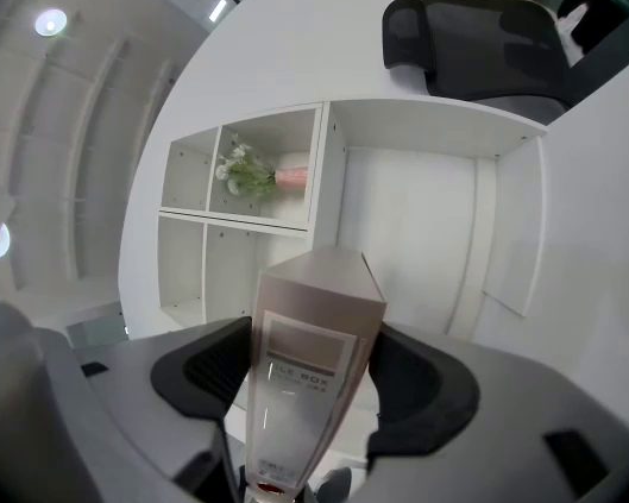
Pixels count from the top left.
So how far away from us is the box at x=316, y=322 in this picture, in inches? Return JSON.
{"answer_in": 3.0}
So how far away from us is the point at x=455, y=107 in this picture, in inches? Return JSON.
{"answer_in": 9.6}
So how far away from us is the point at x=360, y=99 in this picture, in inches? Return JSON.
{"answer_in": 11.8}
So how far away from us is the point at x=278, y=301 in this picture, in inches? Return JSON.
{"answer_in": 3.0}
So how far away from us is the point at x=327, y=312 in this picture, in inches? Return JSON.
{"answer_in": 2.9}
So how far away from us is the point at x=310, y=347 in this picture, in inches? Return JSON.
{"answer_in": 3.0}
